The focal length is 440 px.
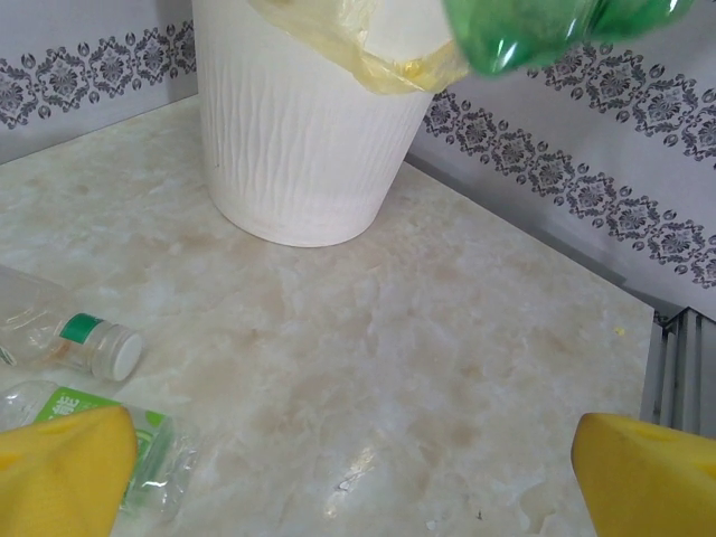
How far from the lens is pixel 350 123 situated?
1.217ft

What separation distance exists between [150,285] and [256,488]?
0.696 feet

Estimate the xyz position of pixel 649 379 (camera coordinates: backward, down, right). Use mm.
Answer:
(-502, 124, 345)

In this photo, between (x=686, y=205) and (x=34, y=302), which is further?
(x=686, y=205)

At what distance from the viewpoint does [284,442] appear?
352mm

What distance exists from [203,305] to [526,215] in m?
0.481

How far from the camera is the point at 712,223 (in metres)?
0.529

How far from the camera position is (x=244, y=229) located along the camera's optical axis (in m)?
0.491

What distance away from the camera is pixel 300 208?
17.61 inches

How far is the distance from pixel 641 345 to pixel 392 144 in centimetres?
39.1

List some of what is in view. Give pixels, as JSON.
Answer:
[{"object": "white-capped clear bottle", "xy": [84, 345]}]

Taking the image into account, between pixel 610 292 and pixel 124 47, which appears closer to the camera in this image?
pixel 124 47

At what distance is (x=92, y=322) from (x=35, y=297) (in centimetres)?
4.3

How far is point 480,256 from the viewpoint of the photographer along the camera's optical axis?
56.2 centimetres

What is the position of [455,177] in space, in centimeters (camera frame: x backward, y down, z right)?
(-68.4, -14.7, 16.4)

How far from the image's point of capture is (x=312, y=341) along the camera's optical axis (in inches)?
16.56

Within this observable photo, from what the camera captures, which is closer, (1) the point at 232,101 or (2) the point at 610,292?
(1) the point at 232,101

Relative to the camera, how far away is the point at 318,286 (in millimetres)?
466
